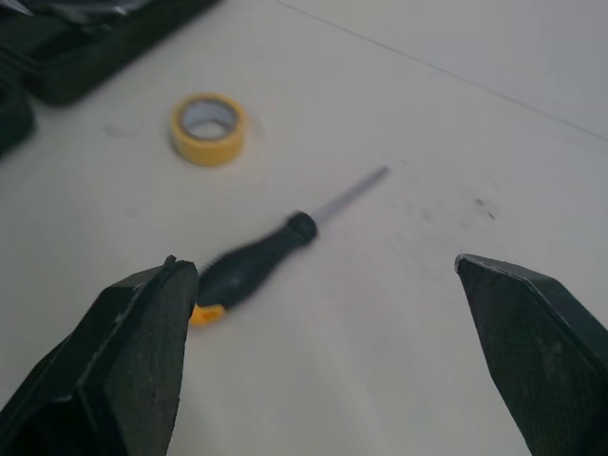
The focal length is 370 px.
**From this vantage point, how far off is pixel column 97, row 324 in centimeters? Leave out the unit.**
6.2

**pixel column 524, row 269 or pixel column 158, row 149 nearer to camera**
pixel column 524, row 269

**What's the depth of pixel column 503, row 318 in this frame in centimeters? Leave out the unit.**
7.8

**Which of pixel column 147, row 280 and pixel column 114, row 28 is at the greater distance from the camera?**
pixel column 114, row 28

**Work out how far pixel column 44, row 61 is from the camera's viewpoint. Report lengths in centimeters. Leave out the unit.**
23.0

